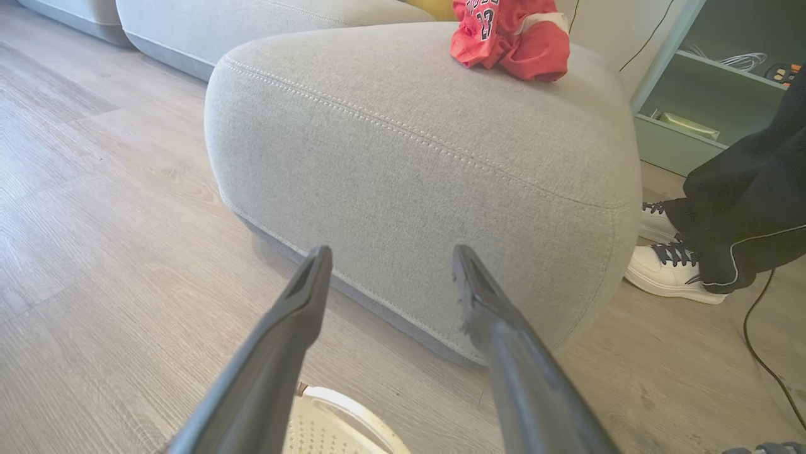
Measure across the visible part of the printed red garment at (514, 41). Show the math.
Real size ≈ 14.0 cm
Edge pixels: (451, 41), (569, 41)
Size in the image = 569 - 451 = 118 px
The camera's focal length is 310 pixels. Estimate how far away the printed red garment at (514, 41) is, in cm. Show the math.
Depth = focal length × real size / size in the image = 310 × 14.0 / 118 = 36.8 cm
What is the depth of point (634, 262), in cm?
68.5
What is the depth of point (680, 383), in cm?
52.3
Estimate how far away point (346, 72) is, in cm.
34.2
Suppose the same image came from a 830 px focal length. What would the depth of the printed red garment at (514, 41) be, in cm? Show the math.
Depth = focal length × real size / size in the image = 830 × 14.0 / 118 = 98.5 cm
